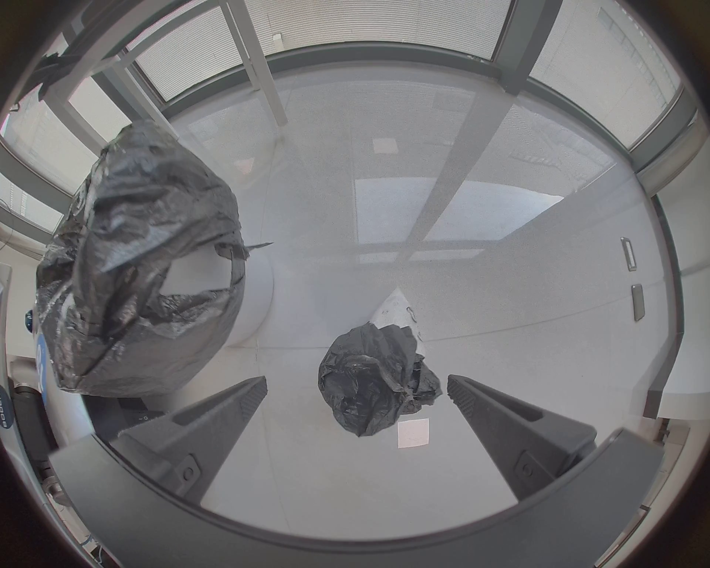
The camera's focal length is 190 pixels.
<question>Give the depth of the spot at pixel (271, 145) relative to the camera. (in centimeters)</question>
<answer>About 35 cm.</answer>
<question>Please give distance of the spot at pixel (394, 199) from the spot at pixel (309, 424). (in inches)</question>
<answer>About 15 in.</answer>
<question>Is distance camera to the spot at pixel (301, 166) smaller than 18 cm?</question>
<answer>nope</answer>
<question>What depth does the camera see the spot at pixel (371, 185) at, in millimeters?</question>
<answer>Around 313 mm.</answer>
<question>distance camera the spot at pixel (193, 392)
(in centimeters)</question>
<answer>About 25 cm from the camera.</answer>
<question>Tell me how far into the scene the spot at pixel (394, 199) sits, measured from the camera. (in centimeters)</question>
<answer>The camera is 31 cm from the spot at pixel (394, 199).</answer>
